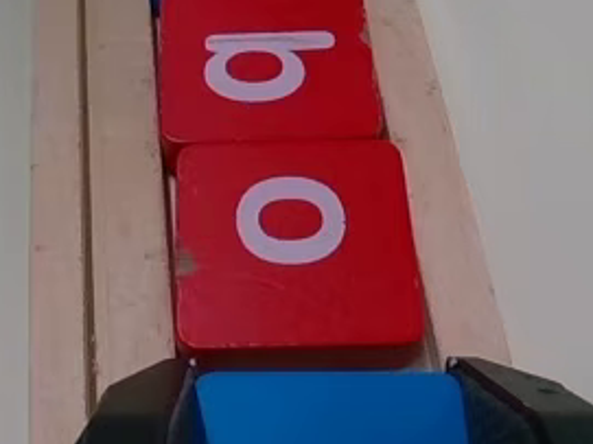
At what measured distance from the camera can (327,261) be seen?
110 mm

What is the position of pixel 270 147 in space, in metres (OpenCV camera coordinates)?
(-0.004, -0.010, 0.119)

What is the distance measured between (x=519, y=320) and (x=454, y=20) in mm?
59

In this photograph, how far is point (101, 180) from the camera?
0.395 ft

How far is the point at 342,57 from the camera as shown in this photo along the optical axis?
0.421 ft

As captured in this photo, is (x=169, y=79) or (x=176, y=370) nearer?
(x=176, y=370)

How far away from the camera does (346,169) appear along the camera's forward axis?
0.118 meters

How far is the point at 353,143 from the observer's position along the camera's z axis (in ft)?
0.394

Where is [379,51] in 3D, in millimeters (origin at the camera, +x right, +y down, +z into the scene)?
(12, -26, 135)

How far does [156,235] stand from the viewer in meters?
0.116

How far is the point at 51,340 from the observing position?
0.108 meters

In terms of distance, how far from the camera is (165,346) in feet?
0.354

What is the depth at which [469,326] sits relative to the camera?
4.43 inches

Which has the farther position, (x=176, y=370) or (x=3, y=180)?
(x=3, y=180)

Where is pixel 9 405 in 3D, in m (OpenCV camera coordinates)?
(-0.039, 0.025, 0.112)

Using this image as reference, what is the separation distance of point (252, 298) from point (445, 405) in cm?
2.8

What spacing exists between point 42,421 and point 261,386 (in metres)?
0.031

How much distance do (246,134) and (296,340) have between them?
0.031 m

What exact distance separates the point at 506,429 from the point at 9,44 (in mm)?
106
